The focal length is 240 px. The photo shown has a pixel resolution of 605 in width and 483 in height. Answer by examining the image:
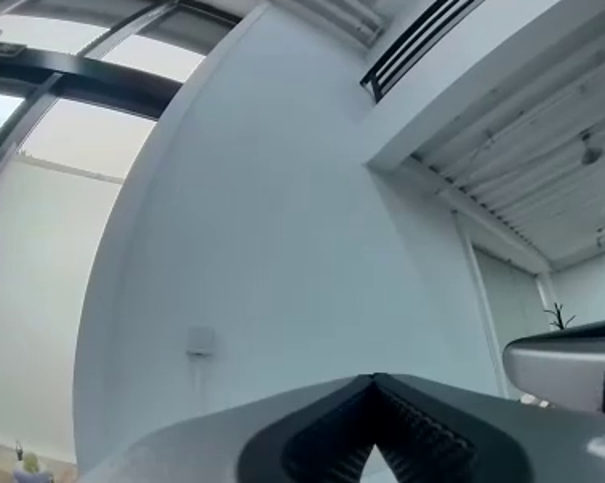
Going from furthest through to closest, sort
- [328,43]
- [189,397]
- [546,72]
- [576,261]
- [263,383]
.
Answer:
[576,261] > [328,43] > [546,72] > [263,383] > [189,397]

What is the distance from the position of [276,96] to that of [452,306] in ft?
5.873

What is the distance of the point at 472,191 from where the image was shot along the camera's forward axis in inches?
78.65

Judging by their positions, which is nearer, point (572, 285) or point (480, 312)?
point (480, 312)

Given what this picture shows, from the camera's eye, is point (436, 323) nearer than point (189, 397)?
No

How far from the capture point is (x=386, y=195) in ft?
5.007

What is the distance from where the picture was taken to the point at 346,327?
3.190 feet

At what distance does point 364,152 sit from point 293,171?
2.071 feet

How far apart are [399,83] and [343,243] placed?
3.826ft

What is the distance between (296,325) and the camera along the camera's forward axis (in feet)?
2.924

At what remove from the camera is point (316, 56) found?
2.018 metres

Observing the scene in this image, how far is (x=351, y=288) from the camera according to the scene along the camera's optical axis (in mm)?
1074

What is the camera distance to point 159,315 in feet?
2.369

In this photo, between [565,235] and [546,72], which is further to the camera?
[565,235]

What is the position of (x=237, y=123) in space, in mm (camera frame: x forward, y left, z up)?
(1211, 346, 595)

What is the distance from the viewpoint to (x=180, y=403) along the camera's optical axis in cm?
62.8

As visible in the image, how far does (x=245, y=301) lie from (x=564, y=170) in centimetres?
294.6

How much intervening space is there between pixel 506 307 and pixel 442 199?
1764 millimetres

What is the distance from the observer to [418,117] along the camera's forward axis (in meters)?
1.206

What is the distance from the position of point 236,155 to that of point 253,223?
13.90 inches

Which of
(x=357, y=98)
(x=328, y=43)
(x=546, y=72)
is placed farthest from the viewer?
(x=328, y=43)

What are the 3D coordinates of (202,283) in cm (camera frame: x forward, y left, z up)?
(82.3, 34.3, -13.8)

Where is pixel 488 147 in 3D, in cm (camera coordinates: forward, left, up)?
(152.5, -145.2, 81.0)
